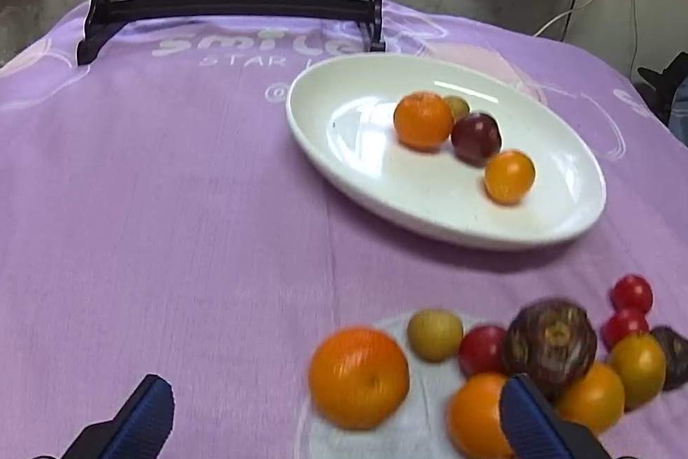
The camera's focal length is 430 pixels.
If the frame stays fixed, which way must the picture move to put the dark plum in the centre, left or right?
left
Which direction, left or right, would you tug the dark plum to get it nearer the middle of the image?
left
If fog creeps into the image from the top edge, which of the dark plum or the green-brown fruit near (434, 334) is swallowed first?
the dark plum
If the lens is focused on the green-brown fruit near (434, 334), should I tell the photographer to turn the focus farther or nearer to sharpen the dark plum?
farther
Does the green-brown fruit near (434, 334) fall short of being as far from the camera as the dark plum?
yes
